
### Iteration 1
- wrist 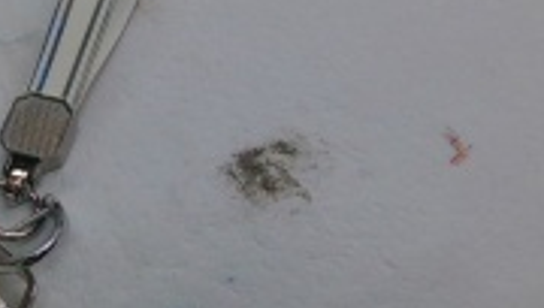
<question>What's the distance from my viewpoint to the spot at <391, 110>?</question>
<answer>approx. 20.0 centimeters</answer>

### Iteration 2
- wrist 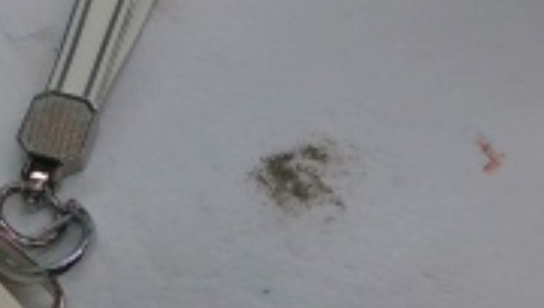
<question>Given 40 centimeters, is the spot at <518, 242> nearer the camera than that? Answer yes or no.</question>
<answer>yes</answer>

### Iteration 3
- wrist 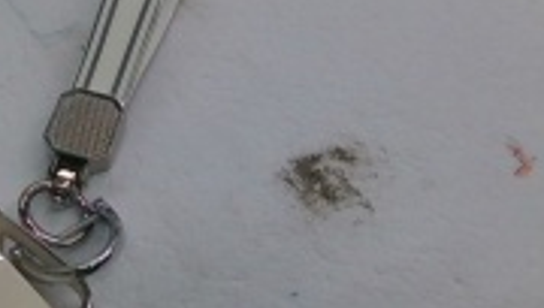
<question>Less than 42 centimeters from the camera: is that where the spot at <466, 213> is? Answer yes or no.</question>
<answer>yes</answer>
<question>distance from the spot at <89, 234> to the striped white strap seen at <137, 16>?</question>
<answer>approx. 6.0 centimeters</answer>
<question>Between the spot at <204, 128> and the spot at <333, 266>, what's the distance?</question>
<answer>approx. 4.9 centimeters</answer>
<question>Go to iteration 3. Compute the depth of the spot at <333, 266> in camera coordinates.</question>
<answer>approx. 15.6 centimeters</answer>

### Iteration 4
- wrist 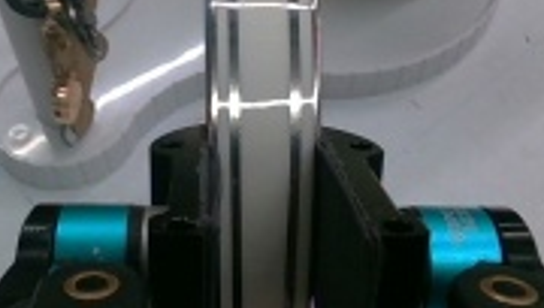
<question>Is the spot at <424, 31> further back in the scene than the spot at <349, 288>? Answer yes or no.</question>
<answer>yes</answer>
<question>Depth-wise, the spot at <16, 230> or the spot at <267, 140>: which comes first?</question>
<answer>the spot at <267, 140></answer>
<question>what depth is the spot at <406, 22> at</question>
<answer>approx. 28.2 centimeters</answer>
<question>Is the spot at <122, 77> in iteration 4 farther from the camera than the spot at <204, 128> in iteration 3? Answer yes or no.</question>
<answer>yes</answer>
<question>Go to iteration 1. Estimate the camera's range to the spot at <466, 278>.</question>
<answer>approx. 17.1 centimeters</answer>
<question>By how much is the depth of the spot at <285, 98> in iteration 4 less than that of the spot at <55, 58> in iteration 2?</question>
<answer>9.0 centimeters</answer>
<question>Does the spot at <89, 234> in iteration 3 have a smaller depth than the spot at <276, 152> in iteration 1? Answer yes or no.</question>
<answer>yes</answer>
